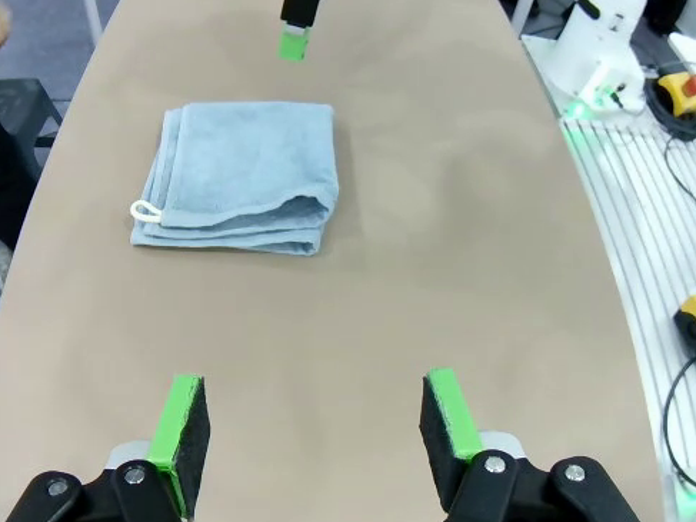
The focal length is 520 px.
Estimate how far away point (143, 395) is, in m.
0.385
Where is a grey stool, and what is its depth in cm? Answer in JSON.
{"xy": [22, 103], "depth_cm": 123.1}
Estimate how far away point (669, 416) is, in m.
0.529
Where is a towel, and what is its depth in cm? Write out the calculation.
Location: (245, 178)
Edges: (150, 170), (336, 181)
Span in pixels = √((336 − 150)² + (181 − 170)²) = 186 px
True span ≈ 18.9 cm
Depth = focal length × true span ÷ span in pixels = 520 × 18.9 ÷ 186 = 52.8 cm
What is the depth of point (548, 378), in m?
0.410
